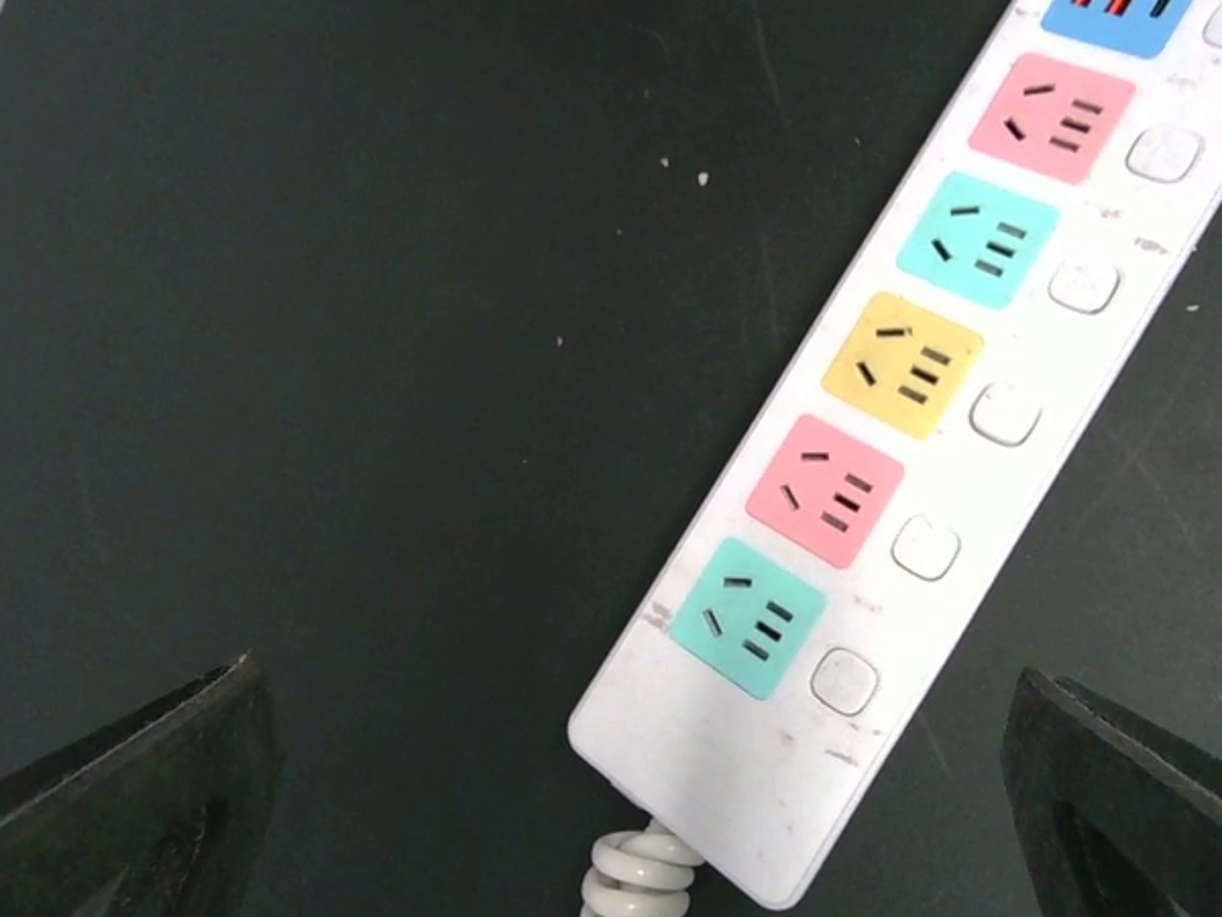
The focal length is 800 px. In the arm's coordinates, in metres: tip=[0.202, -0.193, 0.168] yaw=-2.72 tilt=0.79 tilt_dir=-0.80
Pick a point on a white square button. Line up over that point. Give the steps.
White square button: pixel (927, 547)
Spot straight below the gripper: (805, 694)
Gap right in the image ~ 0.035 m
Gap up in the image ~ 0.038 m
Image right, in the arm's axes = (cos(yaw), sin(yaw)) = (cos(-2.72), sin(-2.72)) = (-0.912, -0.409)
Image up, in the arm's axes = (-sin(yaw), cos(yaw)) = (0.409, -0.912)
Move = gap right * image right + gap up * image up = 0.035 * (-0.912, -0.409) + 0.038 * (0.409, -0.912) = (-0.016, -0.049) m
Goal = tip + move = (0.202, -0.193) + (-0.016, -0.049) = (0.186, -0.242) m
Distance to move = sqrt((-0.016)**2 + (-0.049)**2) = 0.052 m
Already lined up (within 0.02 m)? 0.052 >= 0.02, so no
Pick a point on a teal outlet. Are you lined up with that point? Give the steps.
Teal outlet: pixel (746, 618)
Spot straight below the gripper: (805, 694)
Gap right in the image ~ -0.015 m
Gap up in the image ~ 0.021 m
Image right, in the arm's axes = (cos(yaw), sin(yaw)) = (cos(-2.72), sin(-2.72)) = (-0.912, -0.409)
Image up, in the arm's axes = (-sin(yaw), cos(yaw)) = (0.409, -0.912)
Move = gap right * image right + gap up * image up = -0.015 * (-0.912, -0.409) + 0.021 * (0.409, -0.912) = (0.022, -0.013) m
Goal = tip + move = (0.202, -0.193) + (0.022, -0.013) = (0.224, -0.206) m
Distance to move = sqrt(0.022**2 + (-0.013)**2) = 0.026 m
Lined up (within 0.02 m)? 0.026 >= 0.02, so no
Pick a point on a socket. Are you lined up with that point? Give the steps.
Socket: pixel (823, 492)
Spot straight below the gripper: (805, 694)
Gap right in the image ~ 0.008 m
Gap up in the image ~ 0.055 m
Image right, in the arm's axes = (cos(yaw), sin(yaw)) = (cos(-2.72), sin(-2.72)) = (-0.912, -0.409)
Image up, in the arm's axes = (-sin(yaw), cos(yaw)) = (0.409, -0.912)
Move = gap right * image right + gap up * image up = 0.008 * (-0.912, -0.409) + 0.055 * (0.409, -0.912) = (0.015, -0.053) m
Goal = tip + move = (0.202, -0.193) + (0.015, -0.053) = (0.217, -0.246) m
Distance to move = sqrt(0.015**2 + (-0.053)**2) = 0.055 m
Lined up (within 0.02 m)? 0.055 >= 0.02, so no
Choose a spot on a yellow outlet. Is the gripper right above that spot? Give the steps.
Yellow outlet: pixel (905, 359)
Spot straight below the gripper: (805, 694)
Gap right in the image ~ 0.033 m
Gap up in the image ~ 0.091 m
Image right, in the arm's axes = (cos(yaw), sin(yaw)) = (cos(-2.72), sin(-2.72)) = (-0.912, -0.409)
Image up, in the arm's axes = (-sin(yaw), cos(yaw)) = (0.409, -0.912)
Move = gap right * image right + gap up * image up = 0.033 * (-0.912, -0.409) + 0.091 * (0.409, -0.912) = (0.007, -0.096) m
Goal = tip + move = (0.202, -0.193) + (0.007, -0.096) = (0.209, -0.289) m
Distance to move = sqrt(0.007**2 + (-0.096)**2) = 0.096 m
Lined up (within 0.02 m)? 0.096 >= 0.02, so no
